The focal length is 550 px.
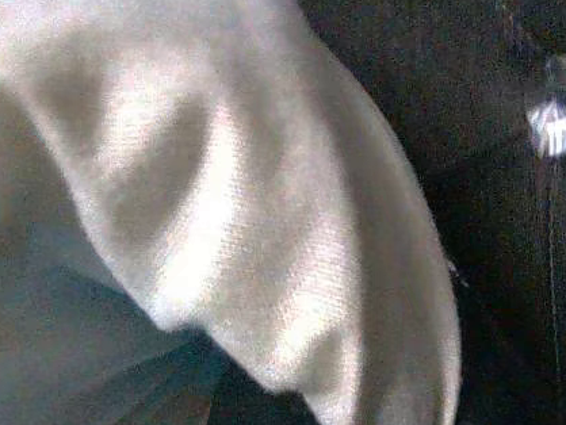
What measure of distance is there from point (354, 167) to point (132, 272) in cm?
2.8

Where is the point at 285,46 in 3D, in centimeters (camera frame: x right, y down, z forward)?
(0.0, -1.9, 6.4)

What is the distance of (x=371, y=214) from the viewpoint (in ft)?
0.20

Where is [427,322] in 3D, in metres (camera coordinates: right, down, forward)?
(0.016, 0.012, 0.060)

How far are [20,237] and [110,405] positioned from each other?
29mm

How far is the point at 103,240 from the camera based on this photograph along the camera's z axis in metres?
0.06

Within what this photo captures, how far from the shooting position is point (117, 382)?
77mm

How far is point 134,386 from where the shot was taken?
0.08 m

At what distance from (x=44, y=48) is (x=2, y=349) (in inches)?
1.40

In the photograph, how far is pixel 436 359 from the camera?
0.06 m

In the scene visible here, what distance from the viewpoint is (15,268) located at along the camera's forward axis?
66 millimetres

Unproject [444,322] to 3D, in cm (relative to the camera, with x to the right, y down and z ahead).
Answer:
(1.8, 1.3, 6.1)

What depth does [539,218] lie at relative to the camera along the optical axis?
83 mm

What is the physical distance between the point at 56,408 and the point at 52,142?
0.04m

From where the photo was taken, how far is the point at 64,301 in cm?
6.9

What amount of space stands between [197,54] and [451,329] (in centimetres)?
4.2

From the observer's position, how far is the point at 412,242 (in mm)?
64

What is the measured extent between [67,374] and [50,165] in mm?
27
